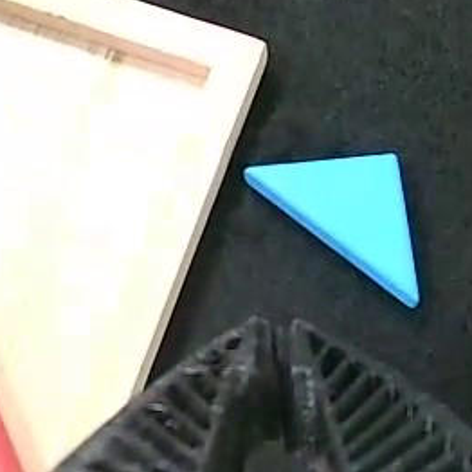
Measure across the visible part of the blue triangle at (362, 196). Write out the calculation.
Real size ≈ 2.6 cm
Edges: (326, 244), (395, 154)
Size in the image = √((395 - 326)² + (244 - 154)²) = 113 px
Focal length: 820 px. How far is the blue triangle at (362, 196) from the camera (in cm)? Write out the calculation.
Distance from the camera = focal length · real size / size in the image = 820 · 2.6 / 113 = 18.9 cm
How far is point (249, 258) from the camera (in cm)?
18.1
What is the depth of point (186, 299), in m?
0.178
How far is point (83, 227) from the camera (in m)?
0.177
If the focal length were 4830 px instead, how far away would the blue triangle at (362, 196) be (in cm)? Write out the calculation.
Distance from the camera = focal length · real size / size in the image = 4830 · 2.6 / 113 = 111.1 cm
